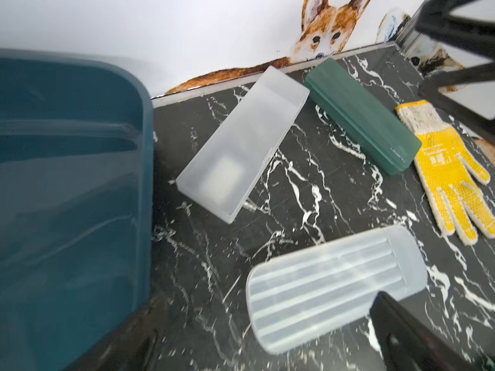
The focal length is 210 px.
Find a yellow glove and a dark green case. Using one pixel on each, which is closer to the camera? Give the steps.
Yellow glove: pixel (445, 160), depth: about 34.8 cm
Dark green case: pixel (373, 127), depth: about 30.8 cm
Depths: 30.8 < 34.8
Closer: dark green case
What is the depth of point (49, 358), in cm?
16.6
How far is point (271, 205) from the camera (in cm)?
25.7
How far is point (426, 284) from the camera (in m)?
0.269
